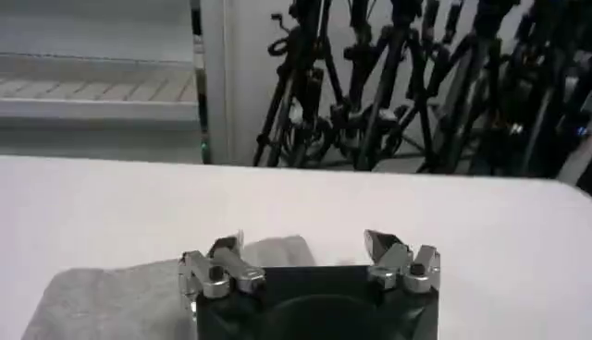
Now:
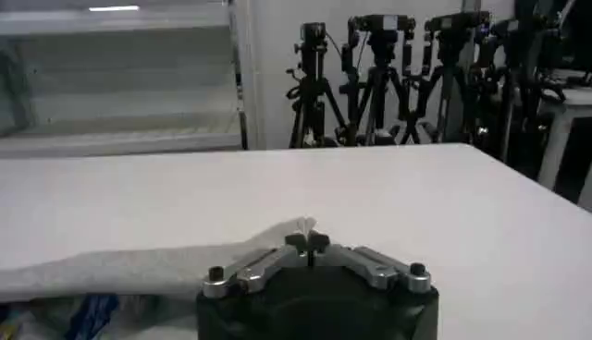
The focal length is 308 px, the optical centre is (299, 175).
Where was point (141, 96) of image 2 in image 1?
[56, 27]
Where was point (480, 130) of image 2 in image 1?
[513, 128]
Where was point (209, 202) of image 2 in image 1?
out of view
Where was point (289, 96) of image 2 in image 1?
[271, 51]
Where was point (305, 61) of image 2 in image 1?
[301, 7]
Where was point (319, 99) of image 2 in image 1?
[316, 65]
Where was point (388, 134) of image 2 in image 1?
[394, 115]
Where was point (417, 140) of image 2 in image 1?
[426, 125]
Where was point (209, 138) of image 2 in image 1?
[152, 107]
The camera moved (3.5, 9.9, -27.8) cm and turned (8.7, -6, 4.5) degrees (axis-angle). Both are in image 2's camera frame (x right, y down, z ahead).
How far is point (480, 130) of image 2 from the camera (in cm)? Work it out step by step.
In image 1: (513, 128)
Lens distortion: small
Corrected for the turn = (513, 128) rotated by (-8.7, 6, -4.5) degrees = (558, 154)
Shift in x = 558 − 480 = 78 px
Pixels from centre = 558 − 299 = 259 px
Depth = (focal length × move right − pixels from centre × move ahead) / shift = (308 × 3.5 − 259 × (-27.8)) / 78 = (1078 − (-7200.2)) / 78 = 8278.2 / 78 = 106.1 cm
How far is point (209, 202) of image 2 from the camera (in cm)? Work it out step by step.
In image 1: out of view, so can't triangulate
Depth ≈ 43.2 cm
